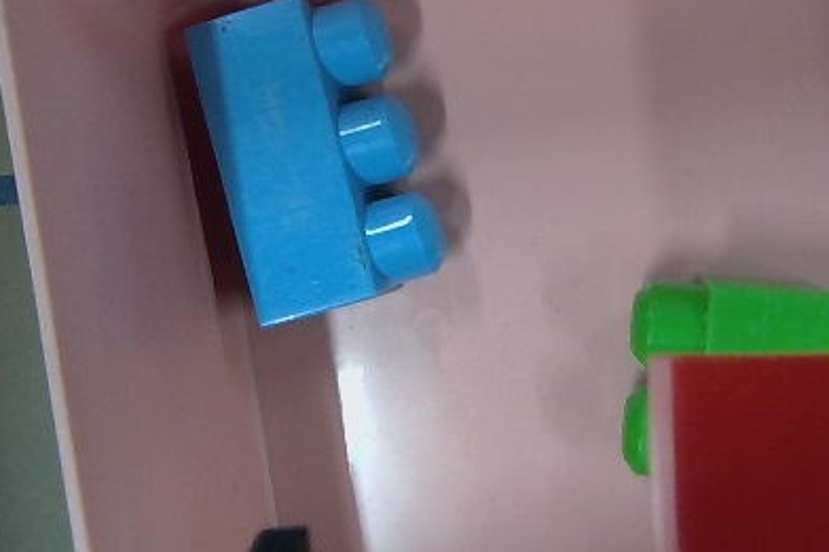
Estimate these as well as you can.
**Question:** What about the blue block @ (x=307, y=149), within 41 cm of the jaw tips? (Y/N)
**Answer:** Y

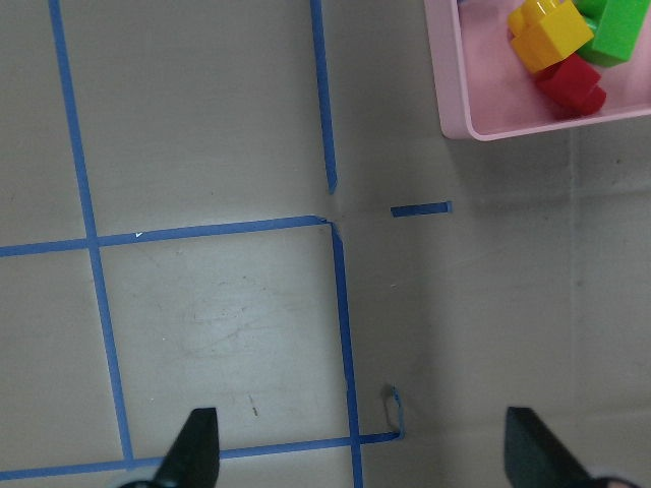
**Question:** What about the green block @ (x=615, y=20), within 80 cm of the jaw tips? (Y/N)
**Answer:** Y

